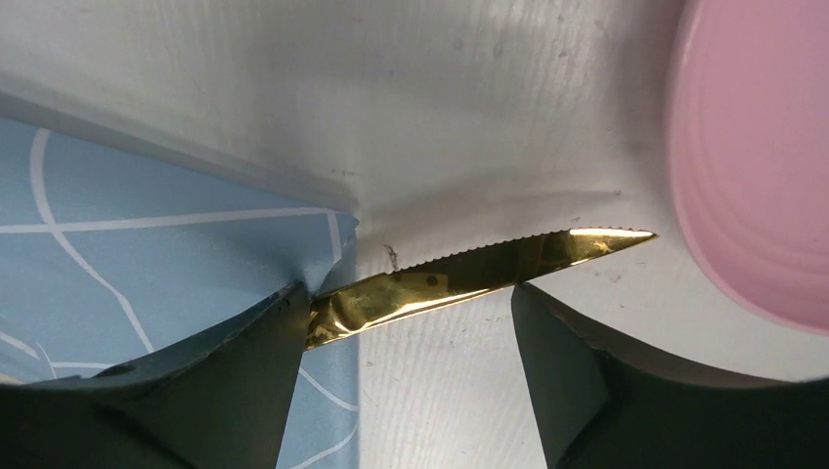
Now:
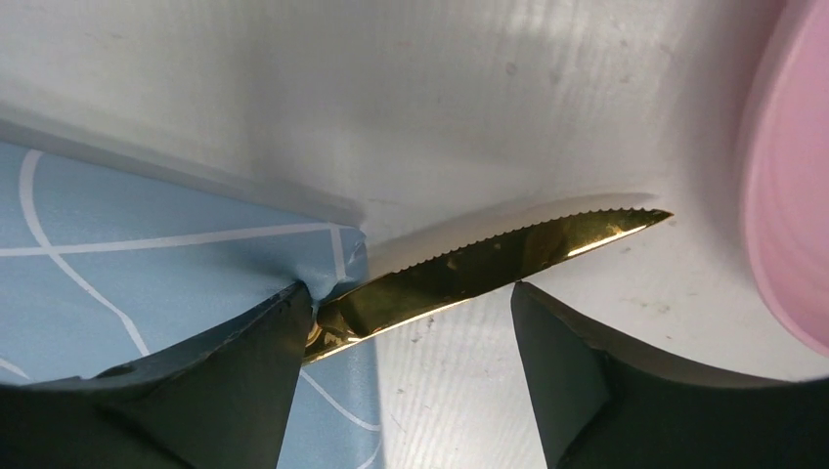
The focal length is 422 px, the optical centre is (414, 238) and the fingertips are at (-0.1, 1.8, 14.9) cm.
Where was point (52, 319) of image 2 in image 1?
[47, 295]
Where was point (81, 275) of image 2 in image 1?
[82, 254]
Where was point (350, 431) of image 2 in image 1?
[330, 411]
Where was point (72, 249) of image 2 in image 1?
[76, 227]
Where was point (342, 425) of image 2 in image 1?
[323, 405]
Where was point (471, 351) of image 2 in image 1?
[436, 322]
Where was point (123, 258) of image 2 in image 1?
[124, 237]
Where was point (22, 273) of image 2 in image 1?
[24, 250]
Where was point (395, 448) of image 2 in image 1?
[367, 423]
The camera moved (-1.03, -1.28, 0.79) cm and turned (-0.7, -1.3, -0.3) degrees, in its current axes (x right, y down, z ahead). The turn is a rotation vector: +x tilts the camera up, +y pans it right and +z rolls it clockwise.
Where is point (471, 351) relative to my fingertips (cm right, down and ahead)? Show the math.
Match in image 1: (436, 322)
Lens distortion: small
Corrected for the turn = (436, 322) rotated by (0.7, 1.3, 0.3) degrees = (445, 317)
Shift in y = 317 - 351 = -34 px
Pixels from centre = 317 - 238 = 79 px
Depth = (focal length * move down - pixels from centre * move ahead) / shift = (422 * (-1.28) - 79 * 0.79) / (-34) = (-540.16 - 62.41) / (-34) = -602.57 / (-34) = 17.7 cm
Right of the camera = (x - centre x) * depth / focal length = (471 - 414) * 17.7 / 422 = 2.4 cm
Down from the camera = (y - centre y) * depth / focal length = (351 - 238) * 17.7 / 422 = 4.7 cm
From the fingertips = (right, down, depth) - fingertips = (2.4, 4.7, 17.7) - (-0.1, 1.8, 14.9) = (2.5, 2.9, 2.8) cm
Would closing now pinch that exact spot? no
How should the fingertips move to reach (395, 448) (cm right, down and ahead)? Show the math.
Match in image 1: (367, 423)
Lens distortion: small
Corrected for the turn = (367, 423) rotated by (0.7, 1.3, 0.3) degrees = (376, 416)
Shift in y = 416 - 448 = -32 px
Pixels from centre = 416 - 238 = 178 px
Depth = (focal length * move down - pixels from centre * move ahead) / shift = (422 * (-1.28) - 178 * 0.79) / (-32) = (-540.16 - 140.62) / (-32) = -680.78 / (-32) = 21.3 cm
Right of the camera = (x - centre x) * depth / focal length = (395 - 414) * 21.3 / 422 = -1.0 cm
Down from the camera = (y - centre y) * depth / focal length = (448 - 238) * 21.3 / 422 = 10.6 cm
From the fingertips = (right, down, depth) - fingertips = (-1.0, 10.6, 21.3) - (-0.1, 1.8, 14.9) = (-0.9, 8.8, 6.4) cm
Would closing now pinch that exact spot? no
